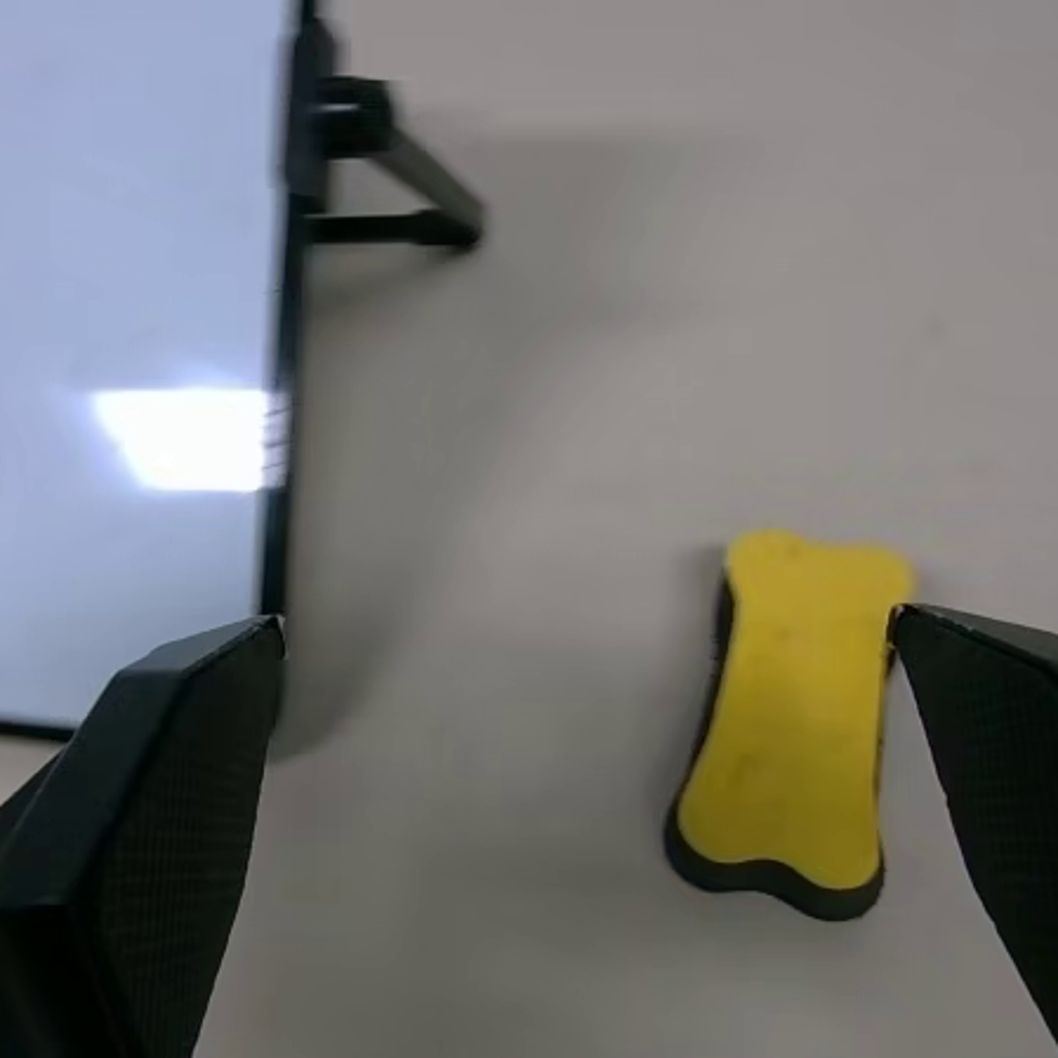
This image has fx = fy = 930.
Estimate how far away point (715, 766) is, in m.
0.176
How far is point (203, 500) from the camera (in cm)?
17.7
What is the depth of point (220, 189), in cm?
17.1
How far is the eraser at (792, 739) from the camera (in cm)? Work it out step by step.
Physical size ≈ 7.1 cm
Edges: (767, 894), (824, 543)
Size in pixels = sqrt((824 - 767)^2 + (894 - 543)^2) = 356 px
Distance from the camera = focal length * physical size / size in pixels = 930 * 7.1 / 356 = 18.5 cm
